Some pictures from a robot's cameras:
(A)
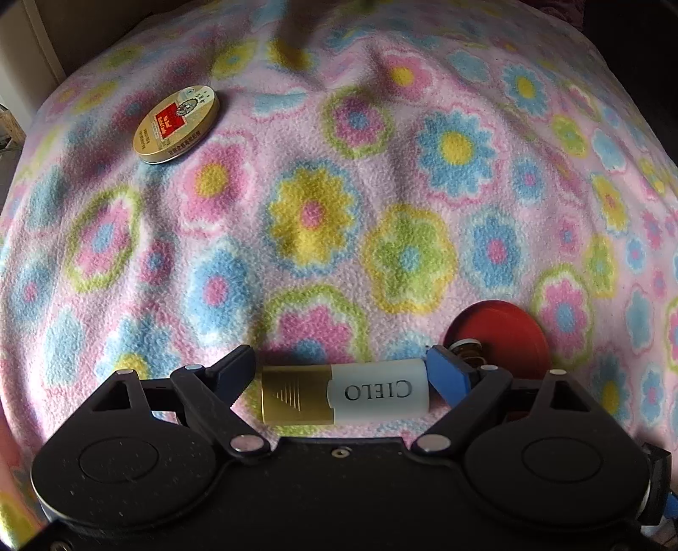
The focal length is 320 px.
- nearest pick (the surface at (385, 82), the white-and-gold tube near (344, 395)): the white-and-gold tube near (344, 395)
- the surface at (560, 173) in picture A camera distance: 21 centimeters
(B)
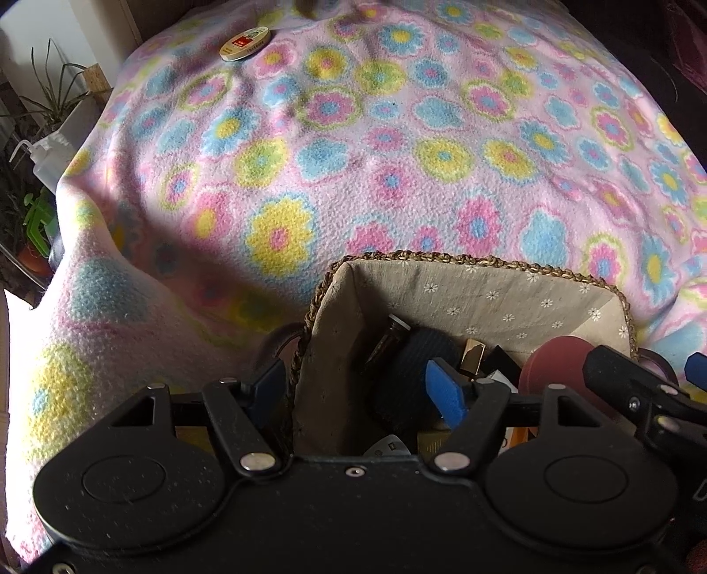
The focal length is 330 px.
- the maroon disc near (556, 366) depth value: 17 centimeters
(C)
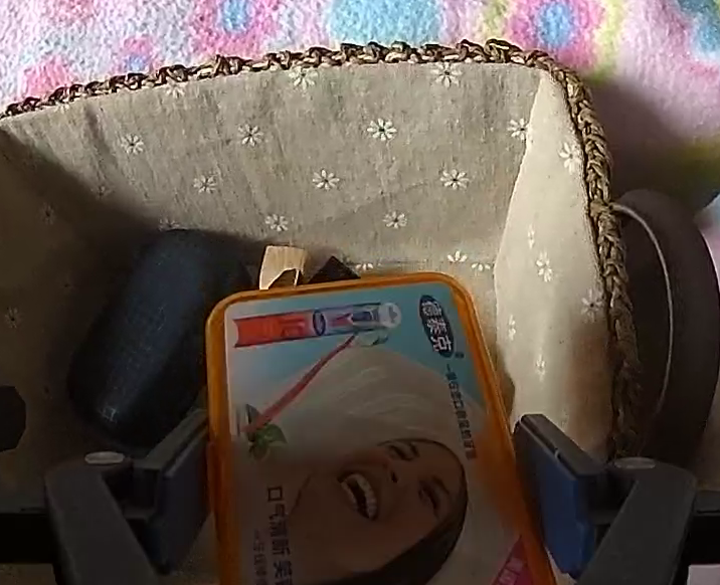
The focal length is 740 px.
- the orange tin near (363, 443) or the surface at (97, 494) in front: the surface at (97, 494)
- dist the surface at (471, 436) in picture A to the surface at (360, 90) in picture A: 21 centimeters
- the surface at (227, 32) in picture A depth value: 23 centimeters
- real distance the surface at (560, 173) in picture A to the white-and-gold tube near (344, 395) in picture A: 24 centimeters
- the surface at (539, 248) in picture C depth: 22 centimeters
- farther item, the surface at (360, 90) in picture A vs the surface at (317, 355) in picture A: the surface at (360, 90) in picture A
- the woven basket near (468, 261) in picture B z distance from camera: 21 centimeters
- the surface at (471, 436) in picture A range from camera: 6 centimeters
